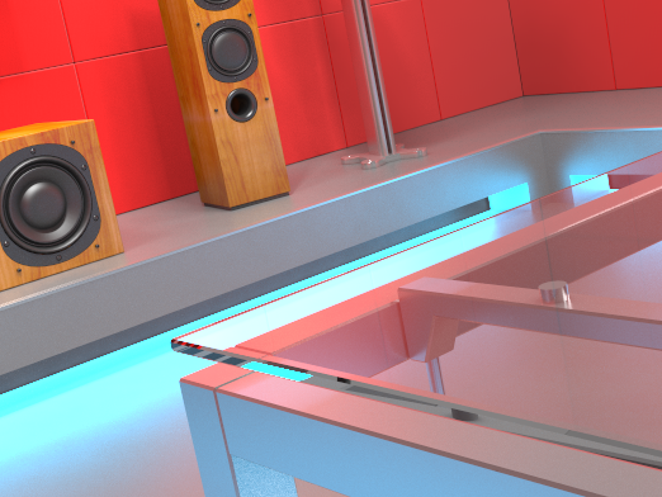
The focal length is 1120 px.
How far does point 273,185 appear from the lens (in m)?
3.38

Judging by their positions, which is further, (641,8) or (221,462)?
(641,8)

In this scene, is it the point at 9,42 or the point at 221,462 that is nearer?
the point at 221,462

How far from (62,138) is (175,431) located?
93 centimetres

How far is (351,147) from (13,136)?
1.62 metres

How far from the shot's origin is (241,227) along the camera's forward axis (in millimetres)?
3023

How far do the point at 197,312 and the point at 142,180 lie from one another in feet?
2.33

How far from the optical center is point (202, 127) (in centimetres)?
335

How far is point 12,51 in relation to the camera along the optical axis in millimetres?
3423

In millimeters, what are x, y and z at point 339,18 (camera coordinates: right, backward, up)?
(31, -4171, 858)

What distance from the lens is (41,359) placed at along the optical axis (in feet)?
8.85

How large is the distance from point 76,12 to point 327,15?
3.25 ft

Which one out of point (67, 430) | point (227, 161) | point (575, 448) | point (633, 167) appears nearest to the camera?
point (575, 448)

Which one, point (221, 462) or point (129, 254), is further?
point (129, 254)

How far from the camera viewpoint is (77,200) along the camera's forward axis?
2.92 m

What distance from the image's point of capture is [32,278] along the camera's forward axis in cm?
286

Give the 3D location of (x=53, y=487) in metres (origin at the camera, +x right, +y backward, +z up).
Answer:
(-0.52, -2.17, -0.45)

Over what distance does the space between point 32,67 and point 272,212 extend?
3.00 ft

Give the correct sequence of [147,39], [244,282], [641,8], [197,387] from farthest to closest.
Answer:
1. [641,8]
2. [147,39]
3. [244,282]
4. [197,387]

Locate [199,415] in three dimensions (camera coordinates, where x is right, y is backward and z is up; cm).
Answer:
(-5, -41, -6)

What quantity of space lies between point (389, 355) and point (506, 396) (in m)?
0.06

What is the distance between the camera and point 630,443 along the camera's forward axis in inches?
9.8

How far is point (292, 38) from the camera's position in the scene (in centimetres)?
404
